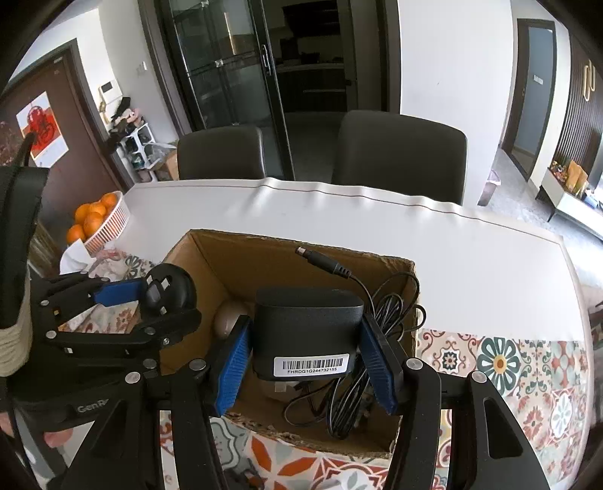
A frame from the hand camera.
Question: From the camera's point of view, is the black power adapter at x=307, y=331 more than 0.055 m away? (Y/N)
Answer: Y

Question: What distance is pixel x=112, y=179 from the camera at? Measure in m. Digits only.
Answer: 1.51

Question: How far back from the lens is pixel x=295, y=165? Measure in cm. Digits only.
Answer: 193

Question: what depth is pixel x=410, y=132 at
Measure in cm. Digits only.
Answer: 51

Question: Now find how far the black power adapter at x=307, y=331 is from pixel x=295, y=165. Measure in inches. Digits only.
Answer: 80

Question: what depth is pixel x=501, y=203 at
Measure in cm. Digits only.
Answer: 144

